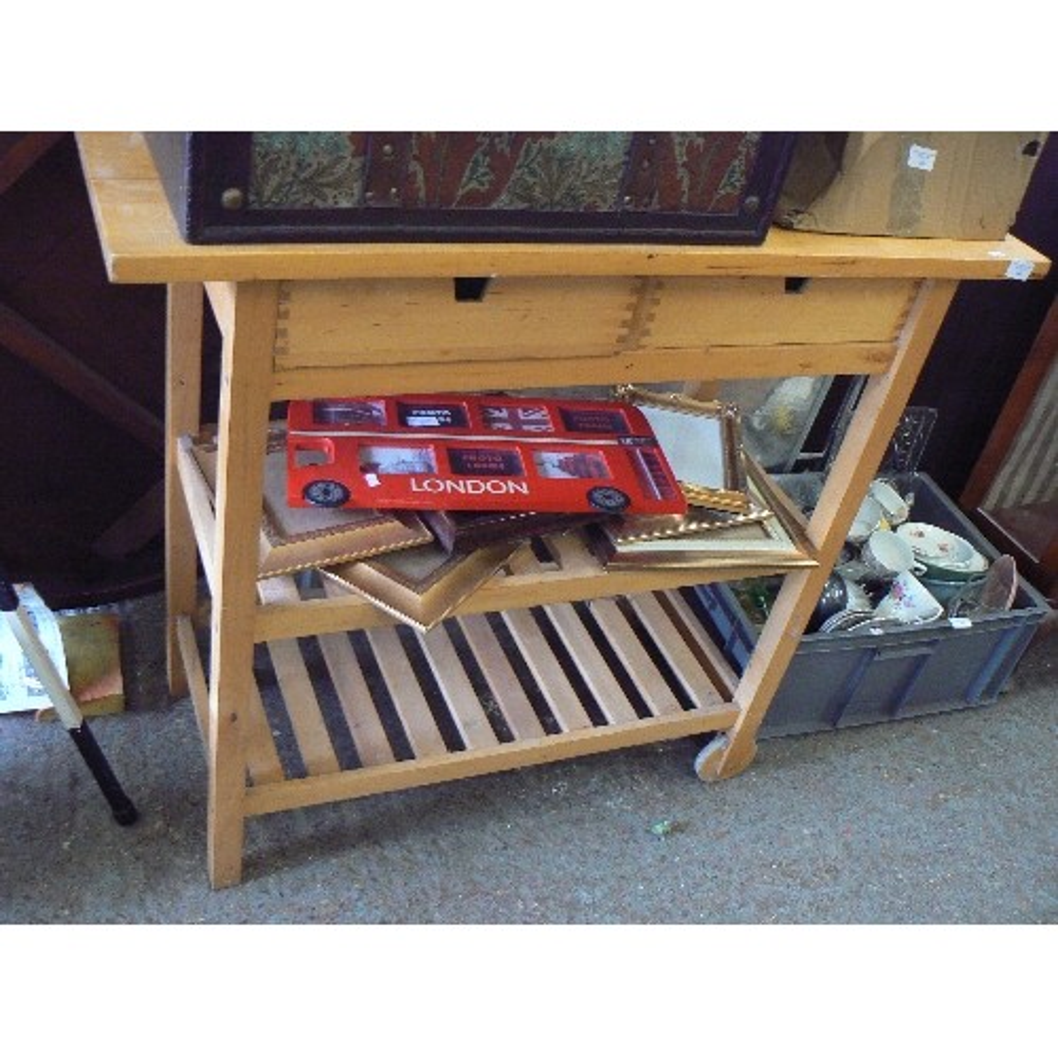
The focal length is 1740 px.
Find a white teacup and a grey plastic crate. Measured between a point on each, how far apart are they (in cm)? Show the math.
White teacup: pixel (908, 602), depth ≈ 232.7 cm
Grey plastic crate: pixel (885, 657), depth ≈ 233.0 cm
Gap in the image plane ≈ 8.0 cm
Depth gap = 233.0 - 232.7 = 0.3 cm
Distance = √(gap in the image plane² + depth gap²) = √(8.0² + 0.3²) = 8.0 cm
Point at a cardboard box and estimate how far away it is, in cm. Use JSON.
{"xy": [908, 183], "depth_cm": 168.6}
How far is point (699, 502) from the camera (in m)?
2.015
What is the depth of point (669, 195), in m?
1.581
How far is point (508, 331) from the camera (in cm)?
166.6
